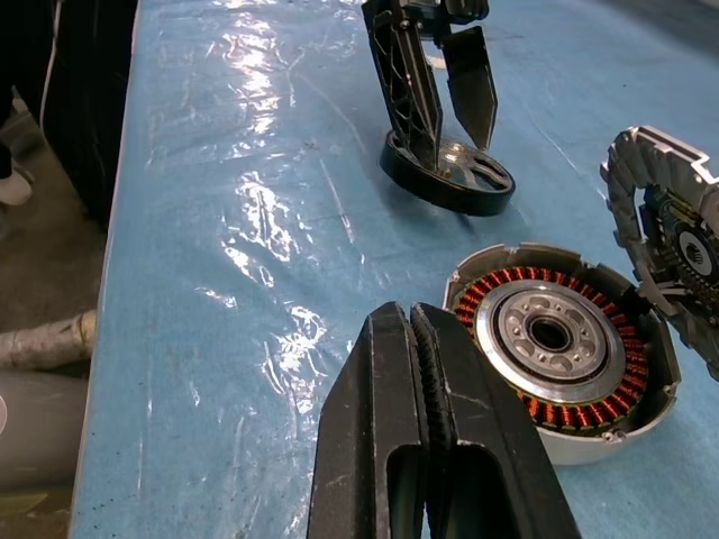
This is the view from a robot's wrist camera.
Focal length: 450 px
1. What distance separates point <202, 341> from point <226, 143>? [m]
about 0.163 m
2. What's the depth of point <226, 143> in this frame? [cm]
about 30.8 cm
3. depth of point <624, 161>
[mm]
about 153 mm
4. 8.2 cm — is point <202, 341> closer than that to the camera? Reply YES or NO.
NO
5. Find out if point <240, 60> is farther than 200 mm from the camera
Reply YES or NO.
YES
